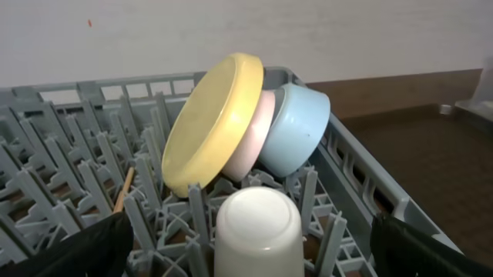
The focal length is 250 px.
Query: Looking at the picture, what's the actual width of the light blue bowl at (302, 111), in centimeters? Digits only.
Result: 5.2
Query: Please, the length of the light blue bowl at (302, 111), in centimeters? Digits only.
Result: 10.3
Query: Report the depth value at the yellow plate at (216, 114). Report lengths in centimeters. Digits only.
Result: 22.8
